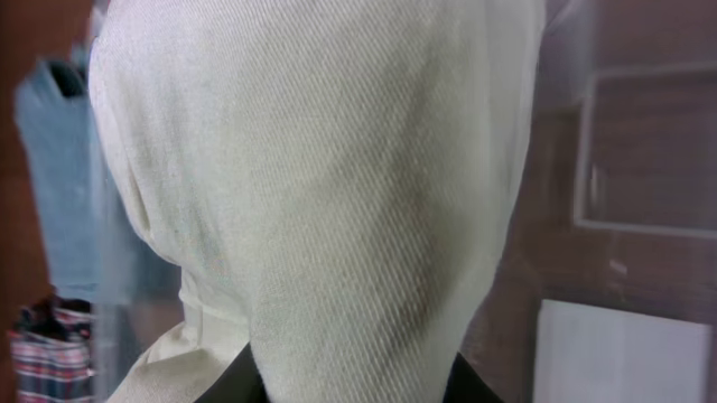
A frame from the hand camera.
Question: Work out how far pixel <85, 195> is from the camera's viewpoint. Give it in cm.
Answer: approximately 32.0 centimetres

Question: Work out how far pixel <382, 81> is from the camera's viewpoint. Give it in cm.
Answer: approximately 6.4 centimetres

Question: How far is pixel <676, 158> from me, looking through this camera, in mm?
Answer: approximately 163 millimetres

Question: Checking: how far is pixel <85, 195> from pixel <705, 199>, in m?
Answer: approximately 0.425 metres

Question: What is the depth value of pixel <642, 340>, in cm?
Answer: approximately 17.1 centimetres

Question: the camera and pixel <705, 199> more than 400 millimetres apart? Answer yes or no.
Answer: no

